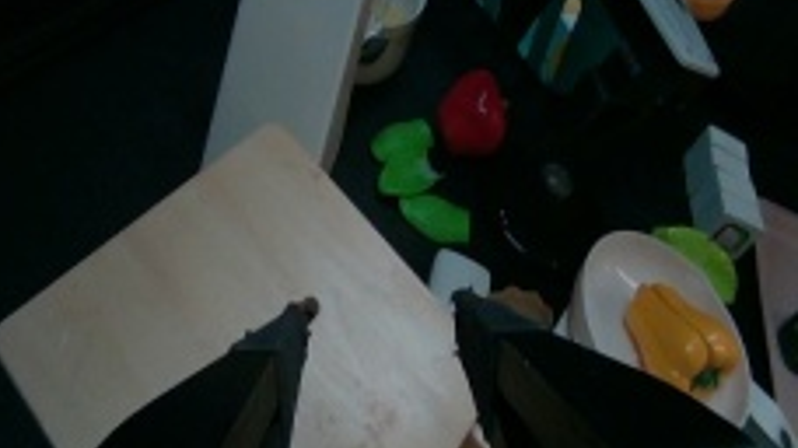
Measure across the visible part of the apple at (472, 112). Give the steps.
Real size ≈ 5.1 cm
Edges: (439, 112), (505, 112)
Apparent size = 505 - 439 = 66 px
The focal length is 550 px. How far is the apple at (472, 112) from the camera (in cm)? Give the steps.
Distance from the camera = focal length · real size / apparent size = 550 · 5.1 / 66 = 42.5 cm
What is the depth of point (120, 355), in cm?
20.1
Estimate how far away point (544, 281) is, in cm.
41.2
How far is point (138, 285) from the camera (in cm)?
21.5
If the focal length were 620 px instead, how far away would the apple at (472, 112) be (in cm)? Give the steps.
Distance from the camera = focal length · real size / apparent size = 620 · 5.1 / 66 = 47.9 cm
